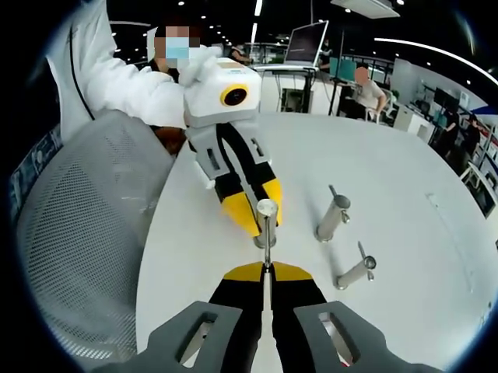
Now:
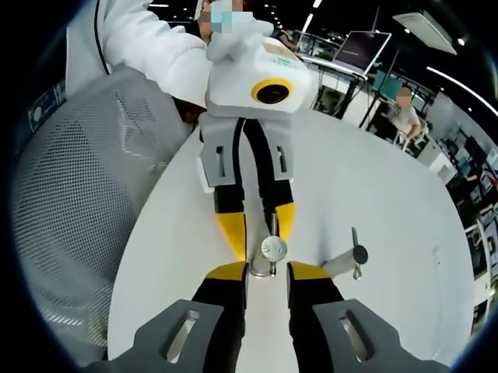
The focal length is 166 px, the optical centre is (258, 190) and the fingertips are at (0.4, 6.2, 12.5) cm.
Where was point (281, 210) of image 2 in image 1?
[267, 186]
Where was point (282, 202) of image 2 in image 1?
[267, 179]
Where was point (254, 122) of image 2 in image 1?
[227, 125]
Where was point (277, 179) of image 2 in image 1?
[257, 162]
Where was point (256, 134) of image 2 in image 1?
[231, 134]
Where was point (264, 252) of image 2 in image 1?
[259, 210]
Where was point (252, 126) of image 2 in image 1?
[227, 129]
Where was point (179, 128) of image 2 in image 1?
[165, 157]
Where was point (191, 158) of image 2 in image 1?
[186, 168]
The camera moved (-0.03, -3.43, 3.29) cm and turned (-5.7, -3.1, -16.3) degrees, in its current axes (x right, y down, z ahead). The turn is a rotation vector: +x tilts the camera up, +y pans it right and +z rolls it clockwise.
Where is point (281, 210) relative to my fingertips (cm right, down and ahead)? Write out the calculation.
Same point in image 1: (267, 186)
Lens distortion: small
With the camera's turn undone = (267, 186) rotated by (5.7, 3.1, 16.3) degrees = (279, 174)
Disparity in y = 174 - 210 = -36 px
Pixels from centre = 174 - 190 = -16 px
Depth = (focal length × move down - pixels from centre × move ahead) / disparity = (166 × (-3.43) - (-16) × 3.29) / (-36) = (-569.38 - (-52.64)) / (-36) = -516.74 / (-36) = 14.4 cm
Right of the camera = (x - centre x) × depth / focal length = (281 - 258) × 14.4 / 166 = 2.0 cm
Down from the camera = (y - centre y) × depth / focal length = (210 - 190) × 14.4 / 166 = 1.7 cm
Offset = (right, down, depth) - fingertips = (2.0, 1.7, 14.4) - (0.4, 6.2, 12.5) = (1.6, -4.5, 1.9) cm
Is that point where the fingertips would close? no
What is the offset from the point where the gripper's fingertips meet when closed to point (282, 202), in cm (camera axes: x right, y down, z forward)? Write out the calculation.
Same point in image 1: (267, 179)
Lens distortion: small
With the camera's turn undone = (267, 179) rotated by (5.7, 3.1, 16.3) degrees = (281, 167)
Disparity in y = 167 - 202 = -35 px
Pixels from centre = 167 - 190 = -23 px
Depth = (focal length × move down - pixels from centre × move ahead) / disparity = (166 × (-3.43) - (-23) × 3.29) / (-35) = (-569.38 - (-75.67)) / (-35) = -493.71 / (-35) = 14.1 cm
Right of the camera = (x - centre x) × depth / focal length = (282 - 258) × 14.1 / 166 = 2.0 cm
Down from the camera = (y - centre y) × depth / focal length = (202 - 190) × 14.1 / 166 = 1.0 cm
Offset = (right, down, depth) - fingertips = (2.0, 1.0, 14.1) - (0.4, 6.2, 12.5) = (1.6, -5.2, 1.6) cm
Is that point where the fingertips would close? no
